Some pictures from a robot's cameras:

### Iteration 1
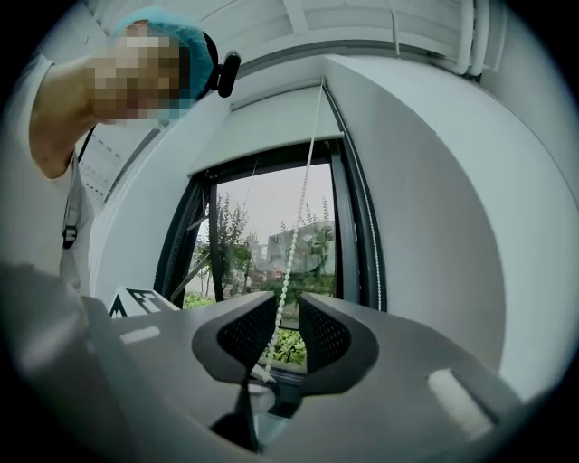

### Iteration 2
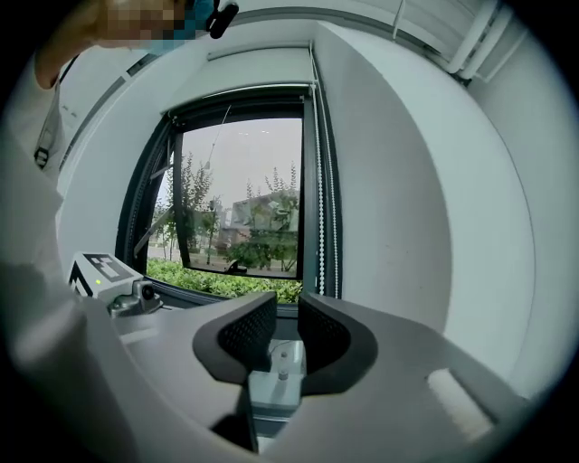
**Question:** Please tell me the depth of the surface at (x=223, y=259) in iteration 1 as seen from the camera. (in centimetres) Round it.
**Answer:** Approximately 67 cm.

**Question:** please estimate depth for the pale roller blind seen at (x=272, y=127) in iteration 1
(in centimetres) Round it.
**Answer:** Approximately 52 cm.

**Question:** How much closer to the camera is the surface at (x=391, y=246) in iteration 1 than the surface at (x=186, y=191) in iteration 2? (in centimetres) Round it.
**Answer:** 37 cm.

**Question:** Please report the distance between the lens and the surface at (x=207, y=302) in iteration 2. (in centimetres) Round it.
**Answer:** Approximately 30 cm.

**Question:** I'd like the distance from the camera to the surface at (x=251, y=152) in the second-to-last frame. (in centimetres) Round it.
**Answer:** Approximately 49 cm.

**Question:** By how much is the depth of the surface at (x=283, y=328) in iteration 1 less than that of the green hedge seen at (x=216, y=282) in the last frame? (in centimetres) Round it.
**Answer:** 19 cm.

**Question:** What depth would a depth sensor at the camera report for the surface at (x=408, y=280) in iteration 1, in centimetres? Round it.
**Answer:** Approximately 15 cm.

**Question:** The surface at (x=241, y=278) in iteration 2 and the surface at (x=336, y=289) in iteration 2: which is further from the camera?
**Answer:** The surface at (x=241, y=278) in iteration 2.

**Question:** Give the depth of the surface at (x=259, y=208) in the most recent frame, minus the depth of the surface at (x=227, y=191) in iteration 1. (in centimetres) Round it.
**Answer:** -9 cm.

